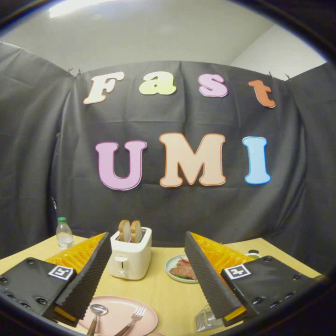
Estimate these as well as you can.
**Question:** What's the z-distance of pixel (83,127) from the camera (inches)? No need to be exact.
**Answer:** That's 34 in.

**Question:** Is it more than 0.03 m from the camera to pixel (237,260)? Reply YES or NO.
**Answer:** YES

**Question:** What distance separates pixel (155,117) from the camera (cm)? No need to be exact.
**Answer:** 83 cm or so.

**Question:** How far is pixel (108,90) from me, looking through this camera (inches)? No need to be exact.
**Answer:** That's 35 in.

